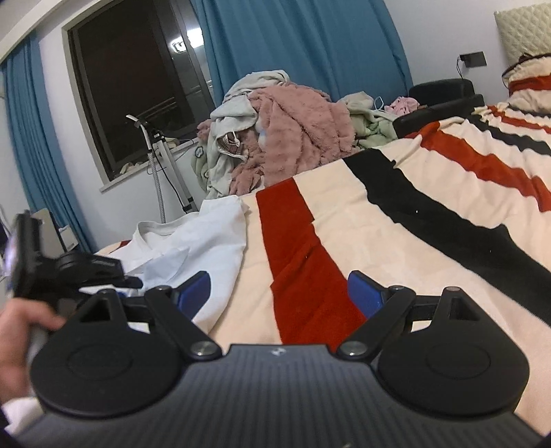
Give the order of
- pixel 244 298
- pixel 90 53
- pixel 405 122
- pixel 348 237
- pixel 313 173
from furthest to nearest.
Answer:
pixel 90 53 > pixel 405 122 > pixel 313 173 > pixel 348 237 > pixel 244 298

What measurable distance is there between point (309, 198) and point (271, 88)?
82.6cm

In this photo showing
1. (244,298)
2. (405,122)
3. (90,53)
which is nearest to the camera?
(244,298)

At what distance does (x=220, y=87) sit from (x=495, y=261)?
5.167 feet

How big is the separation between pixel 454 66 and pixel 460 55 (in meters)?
0.120

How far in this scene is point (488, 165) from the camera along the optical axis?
1.124 ft

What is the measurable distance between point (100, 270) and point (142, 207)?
5.157ft

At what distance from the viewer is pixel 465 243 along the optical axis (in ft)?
0.754

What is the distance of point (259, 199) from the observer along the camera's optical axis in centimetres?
53.8

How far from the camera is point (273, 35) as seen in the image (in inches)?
53.36

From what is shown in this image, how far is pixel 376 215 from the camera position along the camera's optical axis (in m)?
0.365

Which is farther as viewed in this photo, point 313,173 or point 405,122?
point 405,122

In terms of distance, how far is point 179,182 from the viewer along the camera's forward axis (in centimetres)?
132.2

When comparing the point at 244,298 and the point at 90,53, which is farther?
the point at 90,53

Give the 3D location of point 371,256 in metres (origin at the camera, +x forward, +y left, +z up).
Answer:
(0.288, -0.109, -0.051)

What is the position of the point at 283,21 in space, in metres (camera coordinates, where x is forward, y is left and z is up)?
(1.320, -0.022, 1.243)

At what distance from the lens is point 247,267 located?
336 mm

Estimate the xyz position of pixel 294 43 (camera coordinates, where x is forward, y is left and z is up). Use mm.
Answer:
(1390, -91, 1094)

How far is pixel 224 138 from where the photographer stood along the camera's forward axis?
1.085 meters

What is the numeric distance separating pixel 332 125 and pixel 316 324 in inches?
39.40

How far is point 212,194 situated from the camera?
3.929 ft

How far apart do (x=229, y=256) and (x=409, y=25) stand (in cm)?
192.6
